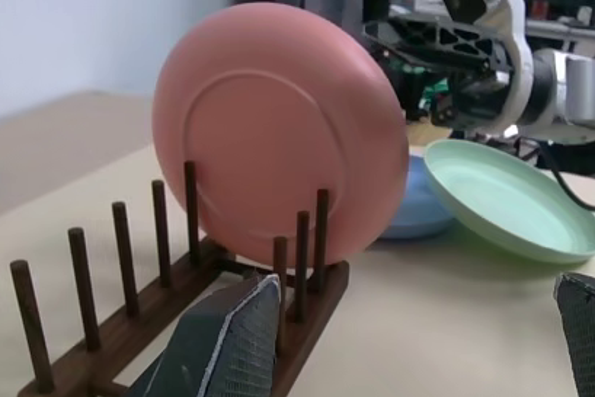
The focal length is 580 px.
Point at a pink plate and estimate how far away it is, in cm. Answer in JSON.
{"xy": [274, 133], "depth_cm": 37.0}
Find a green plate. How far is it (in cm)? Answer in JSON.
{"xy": [511, 197], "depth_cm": 62.8}
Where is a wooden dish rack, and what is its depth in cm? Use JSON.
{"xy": [162, 316], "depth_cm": 37.6}
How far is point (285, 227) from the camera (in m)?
0.401
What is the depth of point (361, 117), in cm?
35.8
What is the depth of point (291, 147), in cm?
37.1
